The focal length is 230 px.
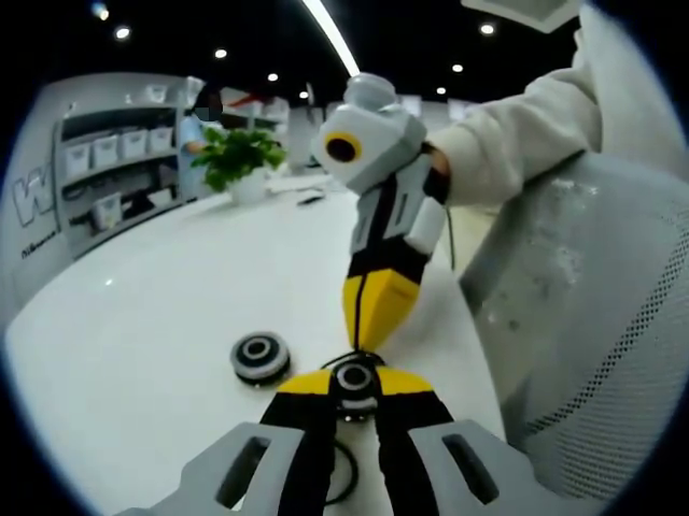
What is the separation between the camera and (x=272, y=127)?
365.8cm

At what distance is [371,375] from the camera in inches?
4.67

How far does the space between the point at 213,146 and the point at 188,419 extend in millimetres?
810

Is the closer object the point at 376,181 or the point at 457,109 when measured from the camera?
the point at 376,181

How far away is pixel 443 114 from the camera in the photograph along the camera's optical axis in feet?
13.594

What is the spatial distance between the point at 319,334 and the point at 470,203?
19.6 centimetres

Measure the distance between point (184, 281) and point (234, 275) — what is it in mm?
82

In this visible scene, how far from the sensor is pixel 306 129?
15.104 ft

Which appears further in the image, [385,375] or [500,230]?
[500,230]

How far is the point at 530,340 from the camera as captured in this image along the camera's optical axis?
142mm

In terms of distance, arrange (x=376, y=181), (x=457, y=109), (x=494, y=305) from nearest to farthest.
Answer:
1. (x=376, y=181)
2. (x=494, y=305)
3. (x=457, y=109)

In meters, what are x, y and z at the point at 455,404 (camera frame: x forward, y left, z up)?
(0.114, -0.067, -0.090)

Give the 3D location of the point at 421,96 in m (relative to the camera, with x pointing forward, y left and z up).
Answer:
(4.058, -1.656, 3.870)

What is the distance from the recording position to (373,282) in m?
0.130

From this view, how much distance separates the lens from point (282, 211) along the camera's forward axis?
23.64 inches

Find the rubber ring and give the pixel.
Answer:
(336,358)

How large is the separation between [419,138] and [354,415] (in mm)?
188

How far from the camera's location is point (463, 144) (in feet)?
0.580
